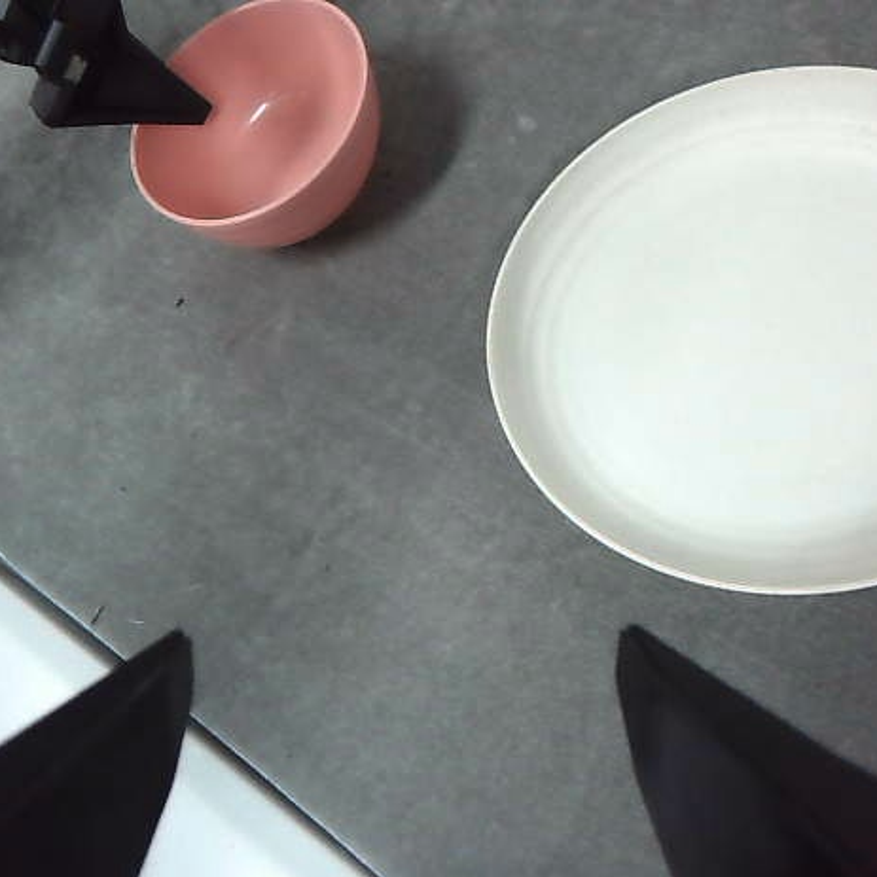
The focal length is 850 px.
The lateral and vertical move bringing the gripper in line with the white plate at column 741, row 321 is 12.6 cm to the right and 0.2 cm up.
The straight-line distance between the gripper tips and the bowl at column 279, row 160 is 35.6 cm.
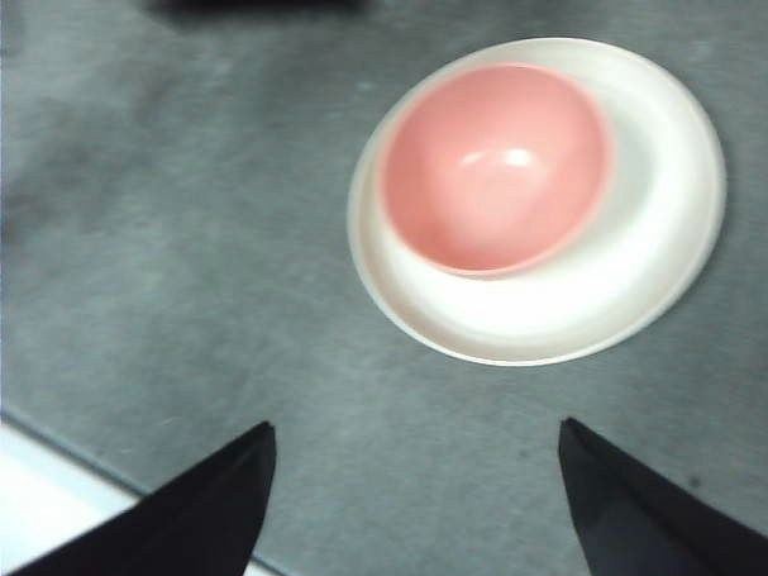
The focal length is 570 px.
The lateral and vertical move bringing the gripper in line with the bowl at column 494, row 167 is 4.8 cm to the right and 2.2 cm up.
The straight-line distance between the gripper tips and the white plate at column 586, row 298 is 21.1 cm.
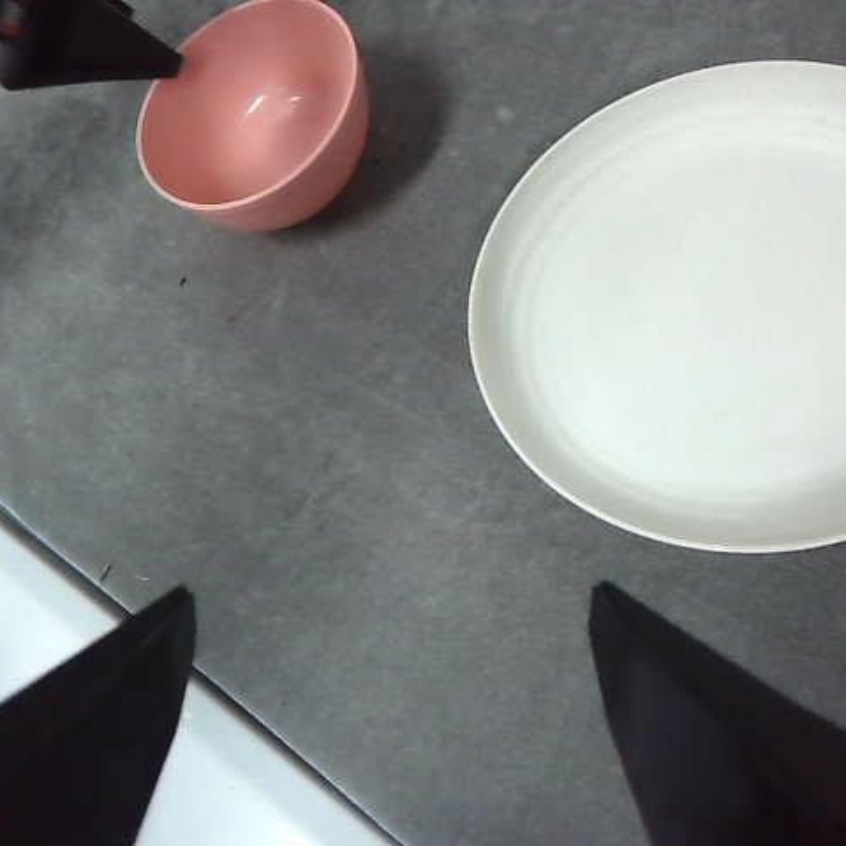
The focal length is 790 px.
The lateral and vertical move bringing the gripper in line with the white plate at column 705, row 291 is 12.6 cm to the right and 0.5 cm up.
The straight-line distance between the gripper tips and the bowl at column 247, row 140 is 36.5 cm.
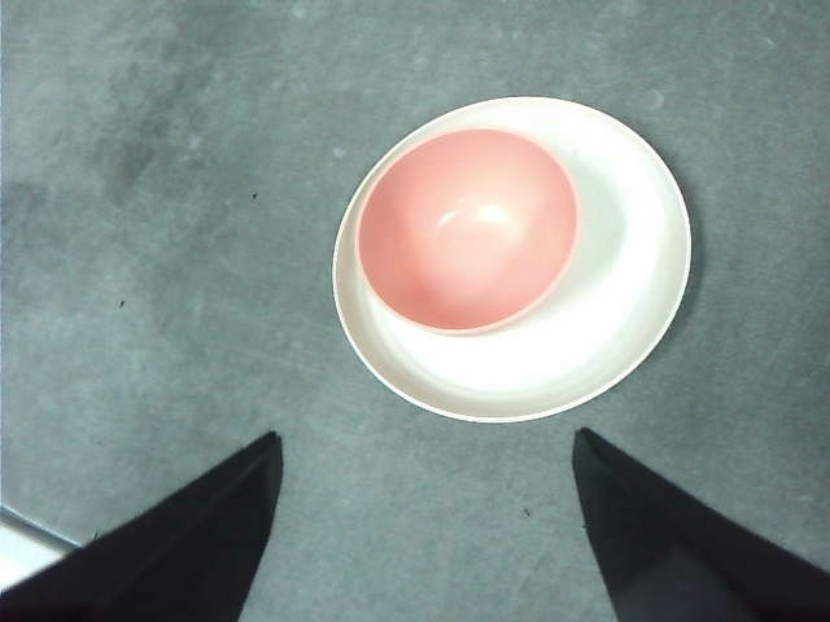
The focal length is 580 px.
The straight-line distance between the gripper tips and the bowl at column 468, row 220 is 26.0 cm.
